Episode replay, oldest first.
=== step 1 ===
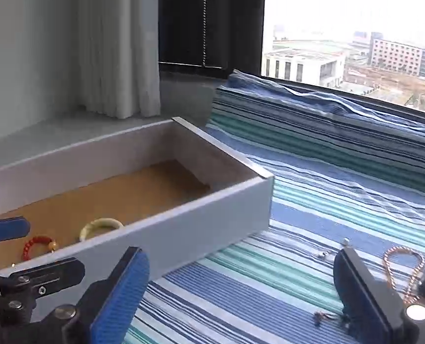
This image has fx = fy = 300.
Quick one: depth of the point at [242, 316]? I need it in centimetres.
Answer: Around 35.1 centimetres.
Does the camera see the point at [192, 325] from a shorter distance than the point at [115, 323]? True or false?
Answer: False.
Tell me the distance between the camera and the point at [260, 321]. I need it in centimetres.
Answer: 34.3 centimetres or so.
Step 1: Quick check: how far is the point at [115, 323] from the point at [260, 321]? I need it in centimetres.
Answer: Somewhere around 30.4 centimetres.
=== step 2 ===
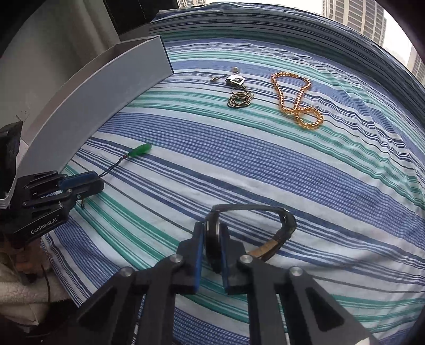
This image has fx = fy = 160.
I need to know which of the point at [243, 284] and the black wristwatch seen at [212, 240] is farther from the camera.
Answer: That's the black wristwatch seen at [212, 240].
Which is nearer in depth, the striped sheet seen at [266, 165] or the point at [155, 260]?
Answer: The point at [155, 260], I think.
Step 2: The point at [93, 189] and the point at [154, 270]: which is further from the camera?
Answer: Farther: the point at [93, 189]
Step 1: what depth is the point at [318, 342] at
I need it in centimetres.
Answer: About 30.7 centimetres from the camera.
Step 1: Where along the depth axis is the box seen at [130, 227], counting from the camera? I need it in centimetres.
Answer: It's roughly 35.4 centimetres from the lens.
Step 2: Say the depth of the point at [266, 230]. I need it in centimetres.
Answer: The camera is 13.9 centimetres from the point at [266, 230].
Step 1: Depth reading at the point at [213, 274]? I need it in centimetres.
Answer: 41.6 centimetres, roughly.
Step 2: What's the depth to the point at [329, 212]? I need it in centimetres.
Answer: About 13.3 centimetres.
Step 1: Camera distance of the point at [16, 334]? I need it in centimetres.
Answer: Depth: 6.8 centimetres.
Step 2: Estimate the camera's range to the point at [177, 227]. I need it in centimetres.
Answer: Around 15.4 centimetres.
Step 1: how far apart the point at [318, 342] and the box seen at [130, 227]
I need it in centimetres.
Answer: Straight line: 26.7 centimetres.
